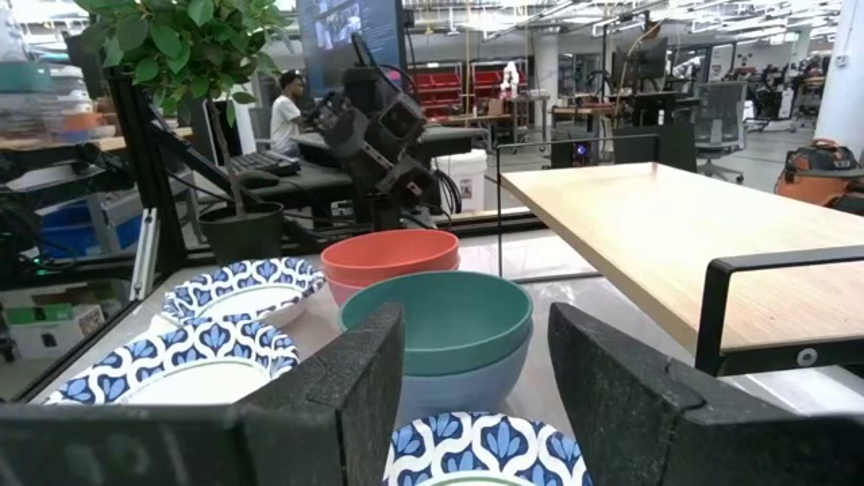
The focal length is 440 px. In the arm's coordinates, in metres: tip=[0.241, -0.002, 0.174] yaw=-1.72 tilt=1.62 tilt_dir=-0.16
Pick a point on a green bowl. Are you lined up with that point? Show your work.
Green bowl: pixel (439, 324)
Spot straight below the gripper: below the image
Gap right in the image: about -0.012 m
Gap up in the image: about 0.264 m
Image right, in the arm's axes = (cos(yaw), sin(yaw)) = (cos(-1.72), sin(-1.72)) = (-0.149, -0.989)
Image up, in the arm's axes = (-sin(yaw), cos(yaw)) = (0.989, -0.149)
Move = gap right * image right + gap up * image up = -0.012 * (-0.149, -0.989) + 0.264 * (0.989, -0.149) = (0.263, -0.027) m
Goal = tip + move = (0.241, -0.002) + (0.263, -0.027) = (0.504, -0.029) m
Length of the move = sqrt(0.263^2 + (-0.027)^2) = 0.264 m
Lined up (within 0.02 m)? 0.264 >= 0.02, so no
